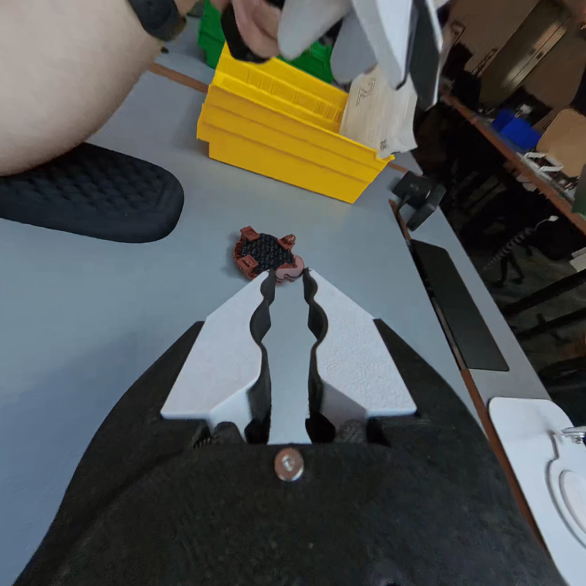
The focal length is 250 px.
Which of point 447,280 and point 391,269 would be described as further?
point 447,280

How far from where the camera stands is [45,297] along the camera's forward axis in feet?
0.673

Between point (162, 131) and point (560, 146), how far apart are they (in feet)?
7.059

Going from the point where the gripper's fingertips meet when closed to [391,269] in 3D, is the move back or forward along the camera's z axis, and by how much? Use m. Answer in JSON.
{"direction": "forward", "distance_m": 0.254}

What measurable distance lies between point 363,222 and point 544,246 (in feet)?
5.134

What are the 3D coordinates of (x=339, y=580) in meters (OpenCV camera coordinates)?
(0.007, 0.044, 0.037)

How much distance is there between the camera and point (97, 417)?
177mm

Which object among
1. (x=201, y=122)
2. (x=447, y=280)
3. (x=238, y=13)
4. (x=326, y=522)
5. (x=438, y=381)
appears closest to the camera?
(x=326, y=522)

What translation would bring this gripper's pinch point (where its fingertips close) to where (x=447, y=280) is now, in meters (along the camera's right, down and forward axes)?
(0.287, -0.011, 0.300)

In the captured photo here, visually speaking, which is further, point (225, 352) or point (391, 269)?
point (391, 269)

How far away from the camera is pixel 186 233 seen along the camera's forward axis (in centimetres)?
29.3

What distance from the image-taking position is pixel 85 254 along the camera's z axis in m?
0.236

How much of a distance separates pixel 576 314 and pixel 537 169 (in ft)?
2.803

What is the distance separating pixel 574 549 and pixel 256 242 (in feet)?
1.540

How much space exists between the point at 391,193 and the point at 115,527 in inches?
25.04

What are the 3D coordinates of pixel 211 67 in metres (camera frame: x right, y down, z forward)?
(-0.180, -0.497, 0.543)

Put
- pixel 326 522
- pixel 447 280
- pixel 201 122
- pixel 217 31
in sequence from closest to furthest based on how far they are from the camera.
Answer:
1. pixel 326 522
2. pixel 201 122
3. pixel 447 280
4. pixel 217 31

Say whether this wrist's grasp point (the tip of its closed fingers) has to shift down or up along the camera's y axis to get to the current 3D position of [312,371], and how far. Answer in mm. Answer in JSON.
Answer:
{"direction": "down", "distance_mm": 37}

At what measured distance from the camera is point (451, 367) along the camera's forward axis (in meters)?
0.337

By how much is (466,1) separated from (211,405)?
279.04 inches

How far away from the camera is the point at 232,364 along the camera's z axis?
77mm

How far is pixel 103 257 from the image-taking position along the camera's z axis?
241 millimetres

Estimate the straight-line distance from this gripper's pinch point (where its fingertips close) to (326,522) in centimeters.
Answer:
12.3

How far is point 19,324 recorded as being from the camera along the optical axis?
0.619 feet

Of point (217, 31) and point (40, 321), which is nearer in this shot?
point (40, 321)

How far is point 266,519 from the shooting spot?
43 millimetres

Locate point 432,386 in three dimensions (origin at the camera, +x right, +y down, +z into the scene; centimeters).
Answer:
(4.0, 2.7, 7.0)
